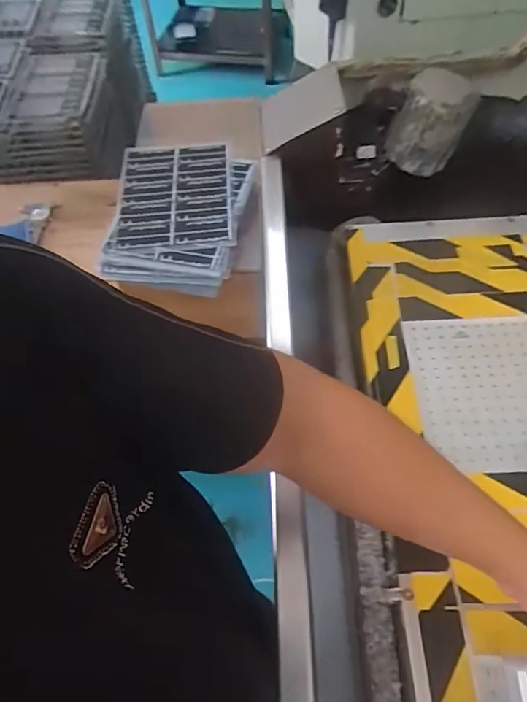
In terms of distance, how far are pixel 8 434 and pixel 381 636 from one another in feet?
1.295

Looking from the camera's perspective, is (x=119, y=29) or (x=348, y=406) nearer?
(x=348, y=406)

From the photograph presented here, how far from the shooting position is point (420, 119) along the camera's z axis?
706 millimetres

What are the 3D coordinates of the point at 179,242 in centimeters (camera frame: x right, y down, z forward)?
(-13.3, -17.2, 80.3)

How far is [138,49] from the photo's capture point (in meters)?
1.952

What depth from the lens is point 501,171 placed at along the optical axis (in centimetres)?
93.3

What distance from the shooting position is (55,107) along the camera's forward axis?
4.642 feet

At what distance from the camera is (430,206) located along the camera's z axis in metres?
1.018

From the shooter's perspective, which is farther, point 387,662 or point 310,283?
point 310,283

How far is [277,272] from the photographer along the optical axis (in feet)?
2.735

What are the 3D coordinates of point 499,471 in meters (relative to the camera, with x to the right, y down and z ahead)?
(0.255, 0.130, 0.545)

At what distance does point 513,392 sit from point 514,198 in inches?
22.11

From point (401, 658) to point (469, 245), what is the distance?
1.721 feet

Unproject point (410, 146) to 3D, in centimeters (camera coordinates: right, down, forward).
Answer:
(21.5, -30.0, 74.0)

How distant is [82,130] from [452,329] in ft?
3.687

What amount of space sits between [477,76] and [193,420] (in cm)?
72.3

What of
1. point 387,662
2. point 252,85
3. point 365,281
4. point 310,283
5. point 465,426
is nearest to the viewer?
point 387,662

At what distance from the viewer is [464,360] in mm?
613

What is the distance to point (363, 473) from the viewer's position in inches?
14.30

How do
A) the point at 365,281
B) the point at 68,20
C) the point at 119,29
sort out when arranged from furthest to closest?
1. the point at 119,29
2. the point at 68,20
3. the point at 365,281

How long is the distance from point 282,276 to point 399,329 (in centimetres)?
25.7

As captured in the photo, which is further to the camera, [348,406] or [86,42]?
[86,42]

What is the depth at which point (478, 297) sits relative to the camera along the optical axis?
66.1 cm
